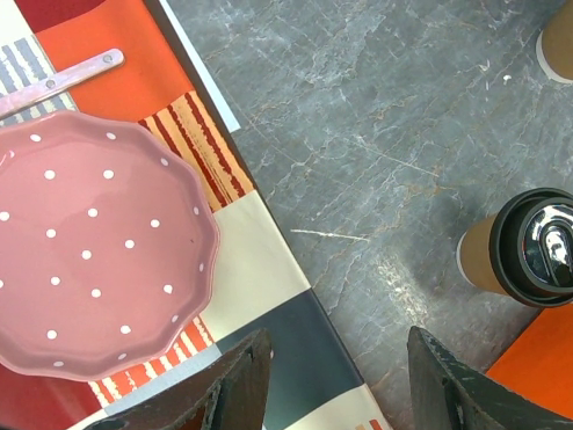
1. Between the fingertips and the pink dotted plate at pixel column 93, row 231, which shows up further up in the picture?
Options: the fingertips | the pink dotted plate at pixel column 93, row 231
the pink dotted plate at pixel column 93, row 231
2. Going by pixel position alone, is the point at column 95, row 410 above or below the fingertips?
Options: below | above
below
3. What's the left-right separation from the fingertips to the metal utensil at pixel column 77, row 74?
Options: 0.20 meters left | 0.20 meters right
0.20 meters left
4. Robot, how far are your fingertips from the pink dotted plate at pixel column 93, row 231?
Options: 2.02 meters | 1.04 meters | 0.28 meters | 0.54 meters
0.28 meters
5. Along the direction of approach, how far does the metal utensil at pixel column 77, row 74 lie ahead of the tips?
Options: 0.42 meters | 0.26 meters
0.26 meters
